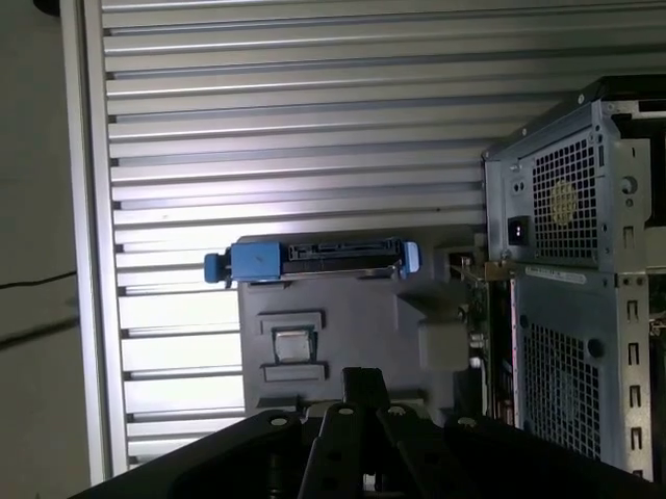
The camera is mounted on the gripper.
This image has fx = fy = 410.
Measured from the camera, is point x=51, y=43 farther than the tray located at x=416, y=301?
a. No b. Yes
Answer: b.
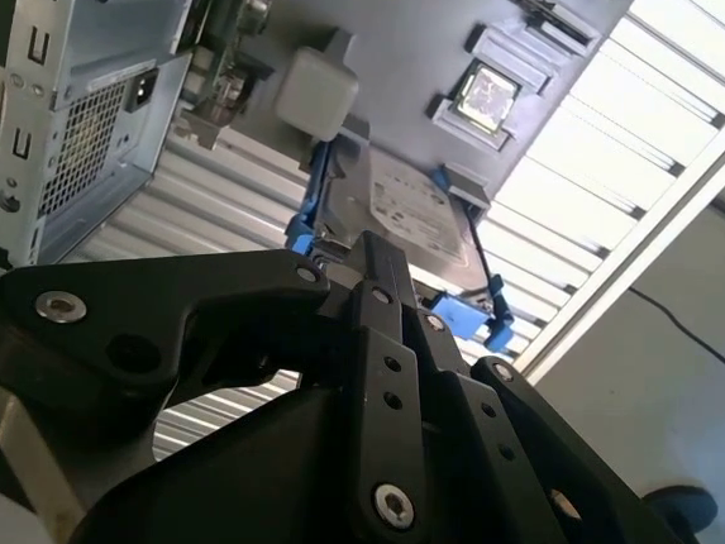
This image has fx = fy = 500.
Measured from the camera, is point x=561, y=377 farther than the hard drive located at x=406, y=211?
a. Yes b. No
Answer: a.
